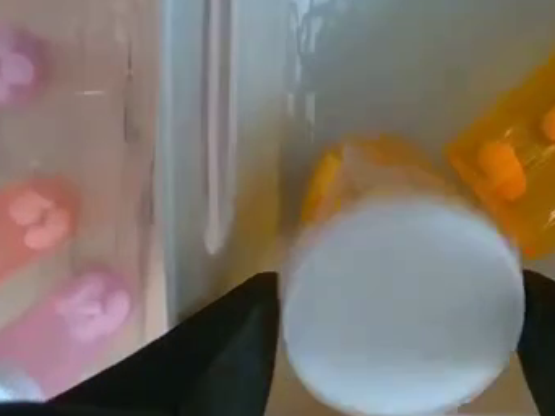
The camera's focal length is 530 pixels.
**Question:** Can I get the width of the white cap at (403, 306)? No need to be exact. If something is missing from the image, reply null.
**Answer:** 4cm

